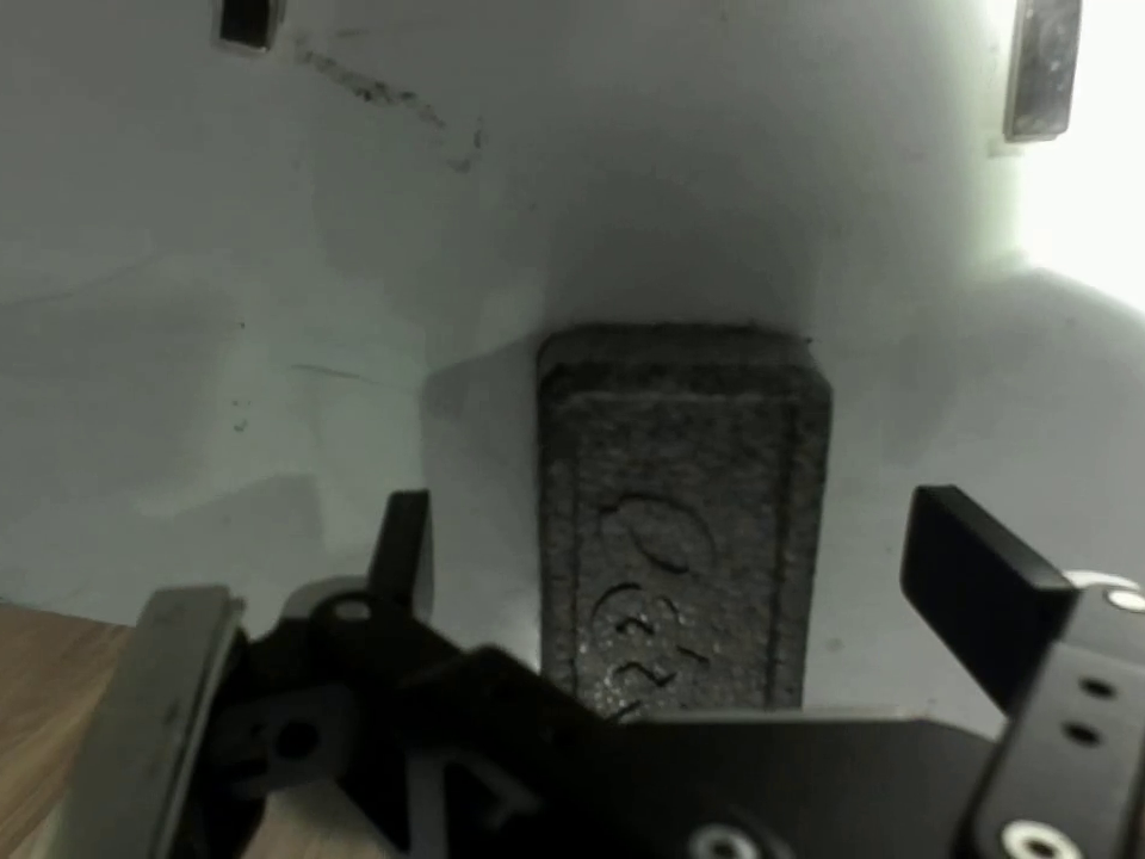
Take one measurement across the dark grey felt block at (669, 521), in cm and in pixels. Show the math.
True size ≈ 4.8 cm
Edges: (538, 521), (819, 521)
Size in pixels = 819 - 538 = 281 px
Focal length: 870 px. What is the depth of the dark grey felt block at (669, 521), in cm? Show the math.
Depth = focal length · true size / size in pixels = 870 · 4.8 / 281 = 14.9 cm
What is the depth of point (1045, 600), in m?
0.125
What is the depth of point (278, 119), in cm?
16.8
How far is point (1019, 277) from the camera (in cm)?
16.0
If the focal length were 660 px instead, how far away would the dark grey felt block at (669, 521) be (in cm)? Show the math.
Depth = focal length · true size / size in pixels = 660 · 4.8 / 281 = 11.3 cm
